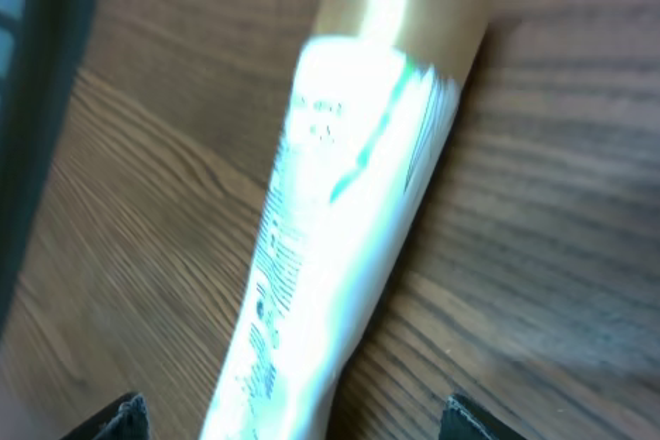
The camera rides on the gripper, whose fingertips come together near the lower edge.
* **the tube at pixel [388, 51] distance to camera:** 11.2 cm
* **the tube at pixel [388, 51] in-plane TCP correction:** right 2.3 cm, then up 6.9 cm
